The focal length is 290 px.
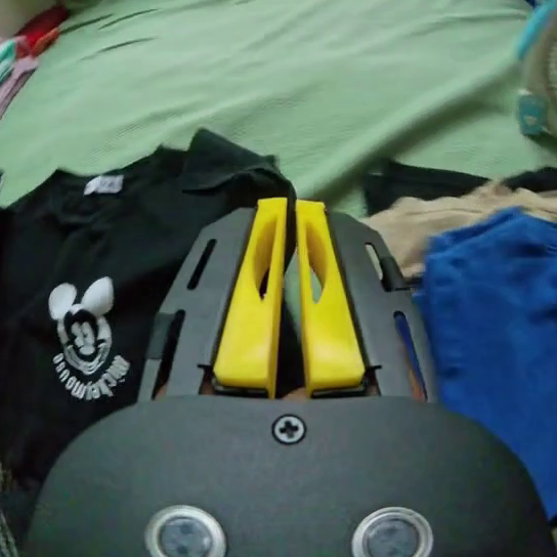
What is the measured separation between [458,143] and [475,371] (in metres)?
0.283

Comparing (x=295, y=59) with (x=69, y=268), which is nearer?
(x=69, y=268)

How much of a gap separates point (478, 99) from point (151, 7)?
966 millimetres

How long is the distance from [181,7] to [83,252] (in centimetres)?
75.1

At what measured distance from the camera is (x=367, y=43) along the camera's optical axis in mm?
381

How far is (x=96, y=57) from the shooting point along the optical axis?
1.675 feet

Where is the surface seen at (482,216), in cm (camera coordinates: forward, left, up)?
(20.7, -17.9, 4.6)

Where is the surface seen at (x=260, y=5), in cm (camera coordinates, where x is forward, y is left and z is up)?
(49.0, 5.9, 66.2)

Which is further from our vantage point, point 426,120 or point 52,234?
point 52,234

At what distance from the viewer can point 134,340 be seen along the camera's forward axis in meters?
0.297

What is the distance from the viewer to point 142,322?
0.300 m

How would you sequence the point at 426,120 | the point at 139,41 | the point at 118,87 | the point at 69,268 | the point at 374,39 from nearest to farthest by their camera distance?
the point at 426,120 → the point at 69,268 → the point at 374,39 → the point at 118,87 → the point at 139,41

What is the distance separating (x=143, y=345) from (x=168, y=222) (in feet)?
0.472

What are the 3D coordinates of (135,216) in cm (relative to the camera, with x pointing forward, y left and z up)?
(33.6, 18.4, 7.2)

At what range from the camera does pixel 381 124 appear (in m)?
0.297

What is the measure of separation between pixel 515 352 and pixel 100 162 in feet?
1.822

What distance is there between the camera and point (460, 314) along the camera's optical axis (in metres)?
0.173

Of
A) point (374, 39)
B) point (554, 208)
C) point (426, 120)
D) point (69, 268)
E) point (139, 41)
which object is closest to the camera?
point (554, 208)

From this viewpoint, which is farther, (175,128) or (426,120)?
(175,128)

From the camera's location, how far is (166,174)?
13.79 inches

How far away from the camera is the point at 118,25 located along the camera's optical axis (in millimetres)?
569

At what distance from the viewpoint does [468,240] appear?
0.611ft

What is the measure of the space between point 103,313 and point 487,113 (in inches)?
22.95
